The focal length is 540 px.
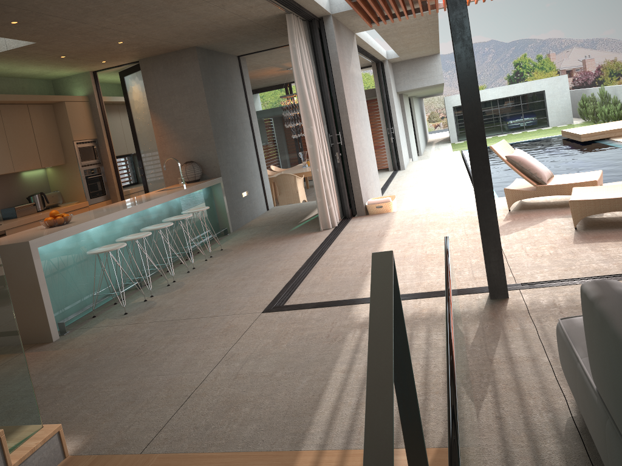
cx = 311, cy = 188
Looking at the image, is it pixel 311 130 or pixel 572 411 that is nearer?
pixel 572 411

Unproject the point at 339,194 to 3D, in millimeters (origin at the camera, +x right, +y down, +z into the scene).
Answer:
(439, 99, 8160)

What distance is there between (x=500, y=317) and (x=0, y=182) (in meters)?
7.07

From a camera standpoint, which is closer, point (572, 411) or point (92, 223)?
point (572, 411)

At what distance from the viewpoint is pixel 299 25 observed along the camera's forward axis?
7.38 m

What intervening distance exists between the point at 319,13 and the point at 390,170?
9111mm

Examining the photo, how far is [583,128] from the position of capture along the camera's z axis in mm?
16222

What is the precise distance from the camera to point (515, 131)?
31.3 meters

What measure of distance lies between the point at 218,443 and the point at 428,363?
3.97 feet

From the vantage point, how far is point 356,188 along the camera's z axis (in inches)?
315

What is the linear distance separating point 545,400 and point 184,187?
589 centimetres

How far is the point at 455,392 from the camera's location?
82cm

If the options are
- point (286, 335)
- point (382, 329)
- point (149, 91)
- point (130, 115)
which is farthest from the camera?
point (130, 115)

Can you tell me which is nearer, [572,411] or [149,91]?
[572,411]

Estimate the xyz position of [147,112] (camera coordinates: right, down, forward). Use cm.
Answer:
(-271, -126, 893)

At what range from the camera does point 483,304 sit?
147 inches

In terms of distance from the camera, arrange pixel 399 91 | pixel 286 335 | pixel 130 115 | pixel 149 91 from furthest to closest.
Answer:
1. pixel 399 91
2. pixel 130 115
3. pixel 149 91
4. pixel 286 335

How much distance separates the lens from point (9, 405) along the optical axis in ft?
8.34

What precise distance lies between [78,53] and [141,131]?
2.12 m

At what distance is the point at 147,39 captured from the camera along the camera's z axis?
717 centimetres

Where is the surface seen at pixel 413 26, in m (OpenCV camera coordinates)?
(1.96, -3.08, 10.23)

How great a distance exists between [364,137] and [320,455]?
23.1 feet

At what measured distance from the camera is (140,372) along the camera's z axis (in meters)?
3.63
